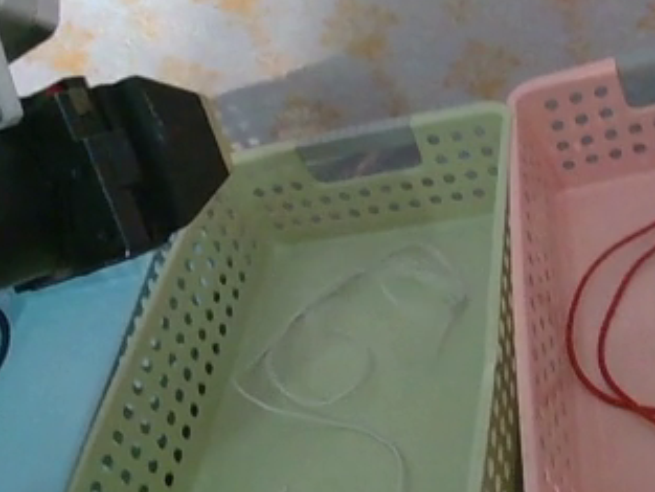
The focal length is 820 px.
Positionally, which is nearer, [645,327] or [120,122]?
[120,122]

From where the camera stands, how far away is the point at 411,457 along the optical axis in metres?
0.432

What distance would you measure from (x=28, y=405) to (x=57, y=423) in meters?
0.041

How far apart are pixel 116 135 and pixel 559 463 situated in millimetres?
226

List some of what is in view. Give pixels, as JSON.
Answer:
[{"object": "pale whitish cable", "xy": [325, 403]}]

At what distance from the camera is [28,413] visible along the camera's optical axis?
59.2 cm

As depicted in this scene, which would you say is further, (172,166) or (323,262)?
(323,262)

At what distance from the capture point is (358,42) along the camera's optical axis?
0.589 metres

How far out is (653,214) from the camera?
1.555 ft

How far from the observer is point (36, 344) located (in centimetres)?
64.3

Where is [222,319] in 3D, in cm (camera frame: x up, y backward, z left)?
(-4.7, -53.4, 6.6)

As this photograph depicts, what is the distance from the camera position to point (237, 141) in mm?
661

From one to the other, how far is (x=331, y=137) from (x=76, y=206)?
0.832 feet

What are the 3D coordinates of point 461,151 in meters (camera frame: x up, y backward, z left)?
(0.058, -0.499, -0.083)

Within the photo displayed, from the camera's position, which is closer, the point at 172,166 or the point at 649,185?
the point at 172,166

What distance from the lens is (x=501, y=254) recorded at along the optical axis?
15.51 inches

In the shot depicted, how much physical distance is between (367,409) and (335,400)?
0.073ft

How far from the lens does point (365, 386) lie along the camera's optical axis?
478 millimetres
